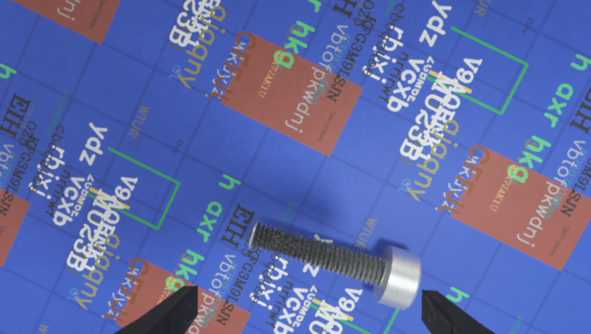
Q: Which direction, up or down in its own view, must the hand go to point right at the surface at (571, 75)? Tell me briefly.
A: Shift up, then it points at the surface at (571, 75).
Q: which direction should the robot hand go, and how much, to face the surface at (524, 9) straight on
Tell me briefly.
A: 14.6 centimeters right and 15.7 centimeters up to line up with the surface at (524, 9).
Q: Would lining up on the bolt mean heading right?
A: yes
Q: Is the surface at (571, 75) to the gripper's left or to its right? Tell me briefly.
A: Should be right.
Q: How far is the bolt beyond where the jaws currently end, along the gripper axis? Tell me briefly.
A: About 9.9 centimeters along the axis.
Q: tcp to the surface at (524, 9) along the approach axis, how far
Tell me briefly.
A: The surface at (524, 9): 12.1 centimeters.
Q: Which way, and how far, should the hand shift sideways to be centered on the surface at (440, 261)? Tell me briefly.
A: I'd say 9.3 centimeters right.
